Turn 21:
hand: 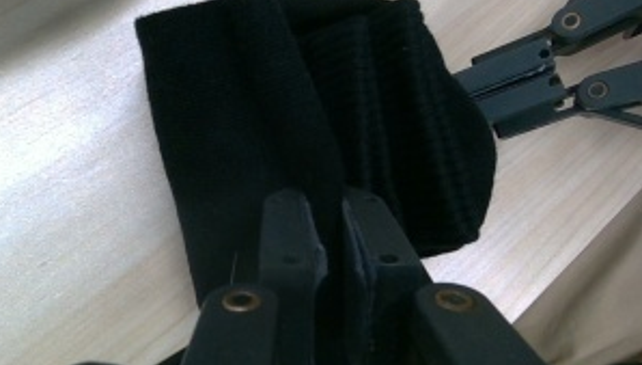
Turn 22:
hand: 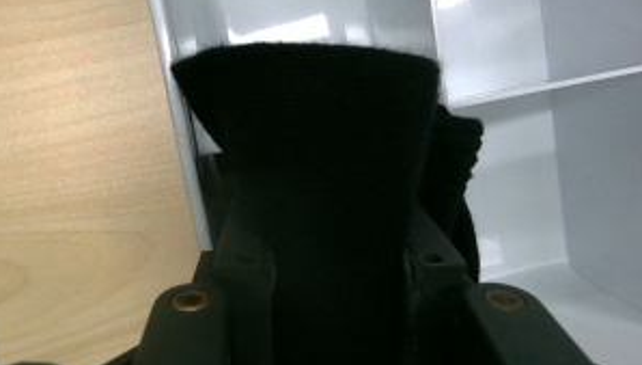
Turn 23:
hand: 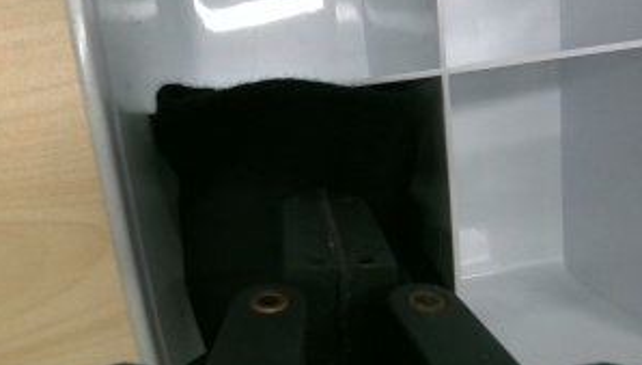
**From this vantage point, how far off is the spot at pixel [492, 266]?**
0.165m

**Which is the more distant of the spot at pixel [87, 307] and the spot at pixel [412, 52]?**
the spot at pixel [87, 307]

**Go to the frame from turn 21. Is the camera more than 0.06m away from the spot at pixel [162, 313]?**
yes

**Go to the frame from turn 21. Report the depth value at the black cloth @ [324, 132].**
0.103m

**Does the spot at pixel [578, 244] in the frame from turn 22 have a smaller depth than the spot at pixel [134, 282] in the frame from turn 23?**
no

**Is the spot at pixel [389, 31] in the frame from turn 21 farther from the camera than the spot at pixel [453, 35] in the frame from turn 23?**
no

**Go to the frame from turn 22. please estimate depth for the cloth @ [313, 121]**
0.075m

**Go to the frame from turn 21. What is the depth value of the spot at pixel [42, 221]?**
0.131m

